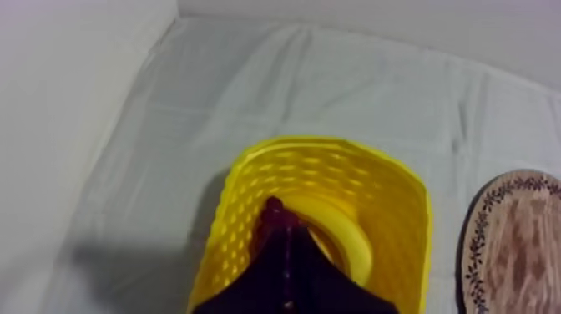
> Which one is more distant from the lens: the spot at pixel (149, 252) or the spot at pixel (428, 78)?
The spot at pixel (428, 78).
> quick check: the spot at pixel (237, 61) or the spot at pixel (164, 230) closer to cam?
The spot at pixel (164, 230).
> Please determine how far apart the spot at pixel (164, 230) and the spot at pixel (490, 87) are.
56.5 cm.
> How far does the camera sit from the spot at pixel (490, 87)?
47.1 cm.
